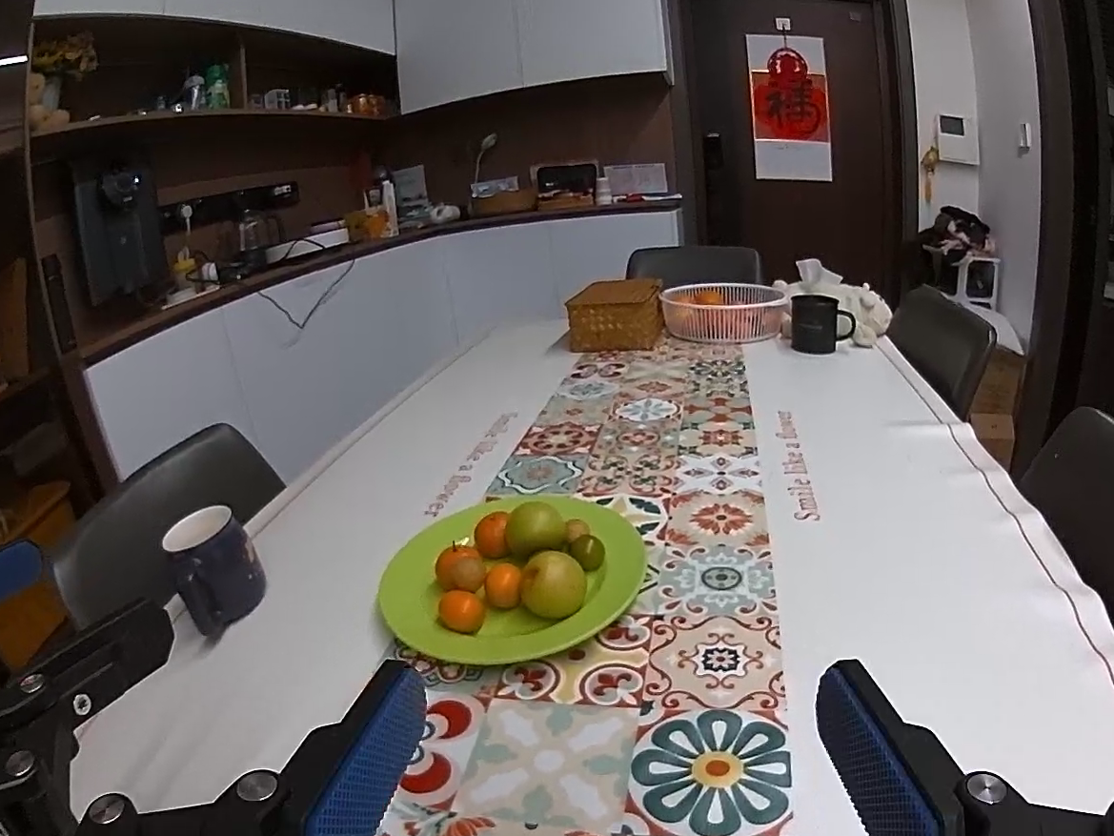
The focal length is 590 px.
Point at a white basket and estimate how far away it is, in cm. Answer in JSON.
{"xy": [699, 312], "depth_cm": 104.7}
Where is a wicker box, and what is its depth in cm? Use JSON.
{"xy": [610, 312], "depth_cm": 103.5}
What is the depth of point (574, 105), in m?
1.948
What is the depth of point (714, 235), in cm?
233.2
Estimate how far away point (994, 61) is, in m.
1.393
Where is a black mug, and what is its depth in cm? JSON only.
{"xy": [212, 561], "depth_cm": 41.9}
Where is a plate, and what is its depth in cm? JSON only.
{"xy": [515, 635], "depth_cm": 41.4}
